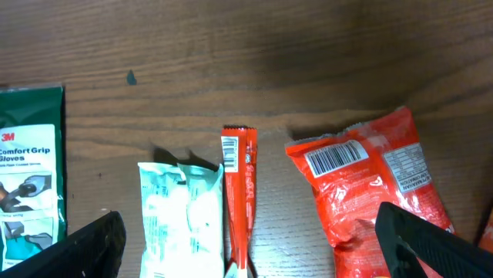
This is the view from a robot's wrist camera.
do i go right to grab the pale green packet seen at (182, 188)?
nope
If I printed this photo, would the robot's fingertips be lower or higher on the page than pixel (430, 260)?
In the photo, the robot's fingertips appear higher than pixel (430, 260).
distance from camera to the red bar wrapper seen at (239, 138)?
The camera sees the red bar wrapper seen at (239, 138) at a depth of 23.0 cm.
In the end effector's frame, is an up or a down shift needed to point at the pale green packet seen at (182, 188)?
In the gripper's own frame, the vertical direction toward the pale green packet seen at (182, 188) is down.
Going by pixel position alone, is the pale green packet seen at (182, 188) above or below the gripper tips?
The pale green packet seen at (182, 188) appears above the gripper tips in the image.
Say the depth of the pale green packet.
The depth of the pale green packet is 21.9 cm.
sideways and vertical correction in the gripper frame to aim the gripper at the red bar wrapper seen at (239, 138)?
The in-plane displacement from the gripper axis to the red bar wrapper seen at (239, 138) amounts to 0.6 cm left and 2.5 cm down.
